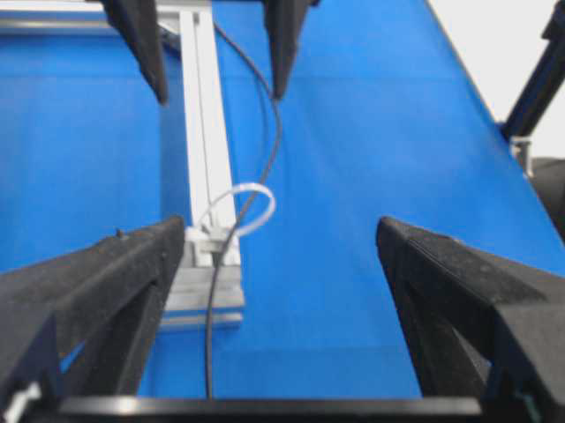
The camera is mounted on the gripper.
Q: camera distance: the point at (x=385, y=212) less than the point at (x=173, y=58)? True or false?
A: true
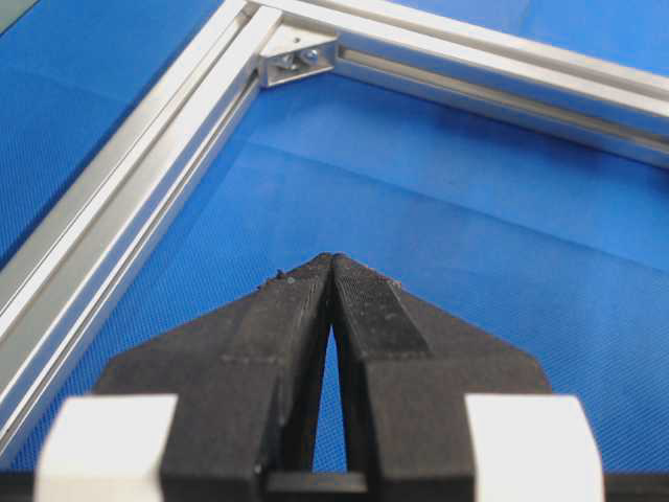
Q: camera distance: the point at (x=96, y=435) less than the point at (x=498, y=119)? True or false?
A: true
